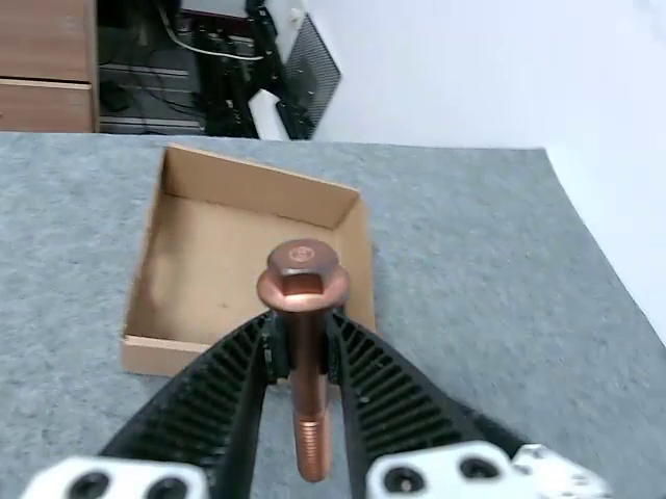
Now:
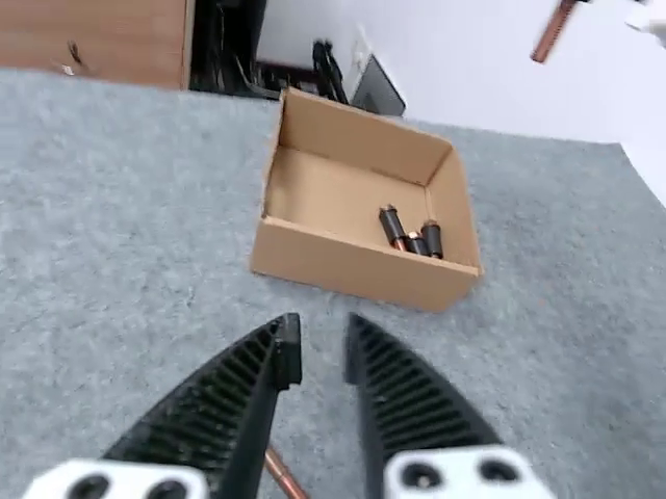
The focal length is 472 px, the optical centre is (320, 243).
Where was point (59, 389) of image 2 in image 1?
out of view
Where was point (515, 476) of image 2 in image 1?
on the gripper
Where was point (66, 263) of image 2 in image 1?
out of view
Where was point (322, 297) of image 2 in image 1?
hidden
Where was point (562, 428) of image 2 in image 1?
out of view
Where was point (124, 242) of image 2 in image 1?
out of view
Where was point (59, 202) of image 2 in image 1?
out of view
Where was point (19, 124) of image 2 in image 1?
out of view
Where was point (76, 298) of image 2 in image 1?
out of view
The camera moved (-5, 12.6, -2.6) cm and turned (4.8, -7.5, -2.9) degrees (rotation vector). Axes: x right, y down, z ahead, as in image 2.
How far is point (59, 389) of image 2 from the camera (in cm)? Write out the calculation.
Same point in image 1: out of view, so can't triangulate
Depth by eye: about 31.2 cm
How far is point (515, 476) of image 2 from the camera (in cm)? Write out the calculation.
Same point in image 1: it moves with the camera, so can't triangulate
Depth by eye: about 7.5 cm
